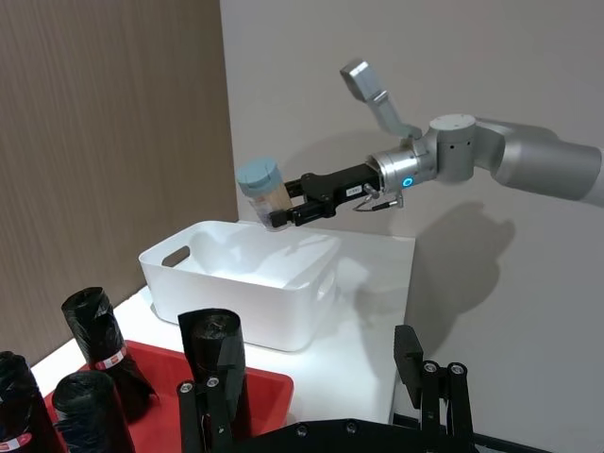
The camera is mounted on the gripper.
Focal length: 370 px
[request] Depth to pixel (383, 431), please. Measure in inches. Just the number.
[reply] 4.9
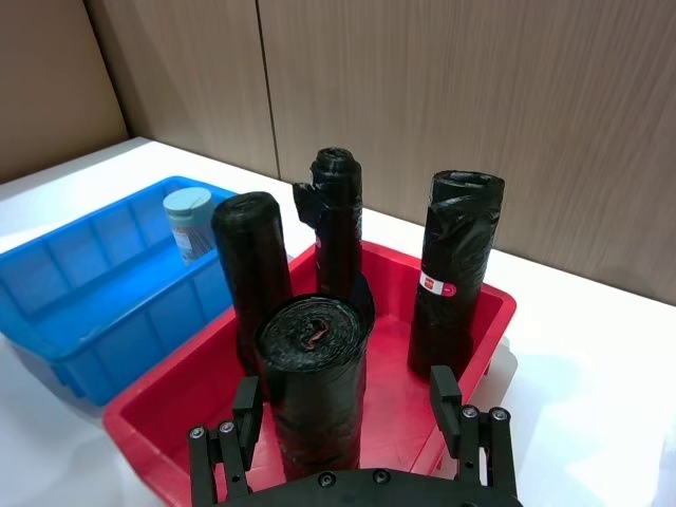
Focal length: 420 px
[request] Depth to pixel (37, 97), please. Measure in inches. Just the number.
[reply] 26.7
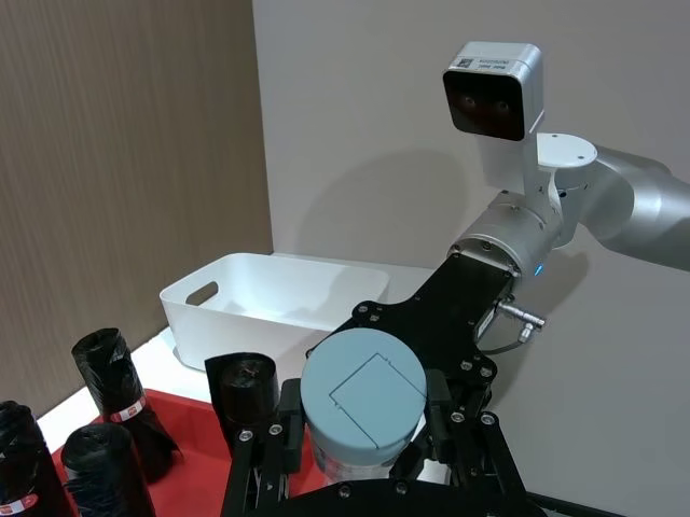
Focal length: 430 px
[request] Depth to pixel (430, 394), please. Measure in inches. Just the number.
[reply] 6.4
